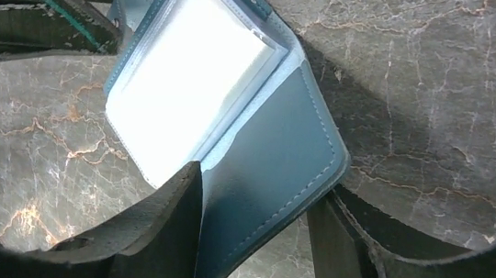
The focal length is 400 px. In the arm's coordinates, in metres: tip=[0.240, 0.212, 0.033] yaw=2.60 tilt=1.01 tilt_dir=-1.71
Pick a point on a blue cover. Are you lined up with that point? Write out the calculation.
Blue cover: at (275, 164)
Where the gripper would land if it went straight down: (253, 168)
Gap right in the image ≈ 0.019 m
Gap up in the image ≈ 0.004 m
Image right, in the arm's axes = (cos(yaw), sin(yaw)) = (cos(2.60), sin(2.60)) = (-0.857, 0.516)
Image up, in the arm's axes = (-sin(yaw), cos(yaw)) = (-0.516, -0.857)
Move = gap right × image right + gap up × image up = 0.019 × (-0.857, 0.516) + 0.004 × (-0.516, -0.857) = (-0.018, 0.006) m
New position = tip + move = (0.240, 0.212) + (-0.018, 0.006) = (0.222, 0.218) m
Distance to move = √((-0.018)² + 0.006²) = 0.019 m
Lined up (within 0.02 m)? 0.019 < 0.02, so yes
